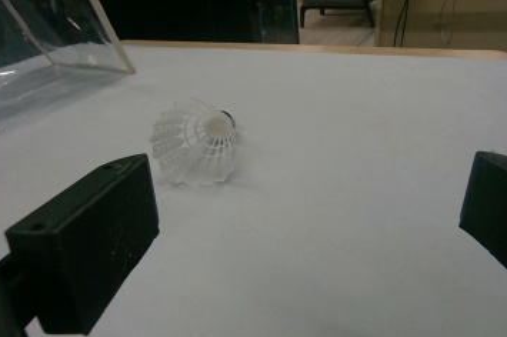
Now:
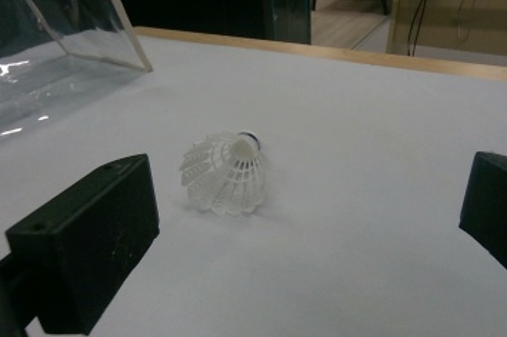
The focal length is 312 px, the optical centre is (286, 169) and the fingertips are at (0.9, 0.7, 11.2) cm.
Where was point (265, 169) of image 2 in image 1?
[240, 144]
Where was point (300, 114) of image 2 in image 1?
[278, 98]
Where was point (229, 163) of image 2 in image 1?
[203, 141]
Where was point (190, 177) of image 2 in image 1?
[162, 151]
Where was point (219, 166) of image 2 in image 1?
[193, 142]
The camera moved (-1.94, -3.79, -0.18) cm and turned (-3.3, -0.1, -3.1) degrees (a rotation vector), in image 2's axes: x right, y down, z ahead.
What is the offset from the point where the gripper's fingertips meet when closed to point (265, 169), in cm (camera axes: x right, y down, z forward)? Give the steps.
Same point in image 1: (240, 144)
Lens distortion: small
Without the rotation = (240, 144) rotated by (3.3, 0.1, 3.1) degrees = (242, 123)
Disparity in y = 123 - 169 = -46 px
Pixels from centre = 123 - 169 = -46 px
Depth = (focal length * move down - pixels from centre * move ahead) / disparity = (312 * (-3.79) - (-46) * (-0.18)) / (-46) = (-1182.48 - 8.28) / (-46) = -1190.76 / (-46) = 25.9 cm
Right of the camera = (x - centre x) * depth / focal length = (265 - 286) * 25.9 / 312 = -1.7 cm
Down from the camera = (y - centre y) * depth / focal length = (169 - 169) * 25.9 / 312 = 0.0 cm
From the fingertips = (right, down, depth) - fingertips = (-1.7, 0.0, 25.9) - (0.9, 0.7, 11.2) = (-2.6, -0.7, 14.7) cm
Between the fingers? no
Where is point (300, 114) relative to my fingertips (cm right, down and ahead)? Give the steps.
Same point in image 1: (278, 98)
Lens distortion: small
Without the rotation = (278, 98) rotated by (3.3, 0.1, 3.1) degrees = (283, 79)
Disparity in y = 79 - 114 = -35 px
Pixels from centre = 79 - 169 = -90 px
Depth = (focal length * move down - pixels from centre * move ahead) / disparity = (312 * (-3.79) - (-90) * (-0.18)) / (-35) = (-1182.48 - 16.2) / (-35) = -1198.68 / (-35) = 34.2 cm
Right of the camera = (x - centre x) * depth / focal length = (300 - 286) * 34.2 / 312 = 1.5 cm
Down from the camera = (y - centre y) * depth / focal length = (114 - 169) * 34.2 / 312 = -6.0 cm
From the fingertips = (right, down, depth) - fingertips = (1.5, -6.0, 34.2) - (0.9, 0.7, 11.2) = (0.6, -6.7, 23.0) cm
Between the fingers? no
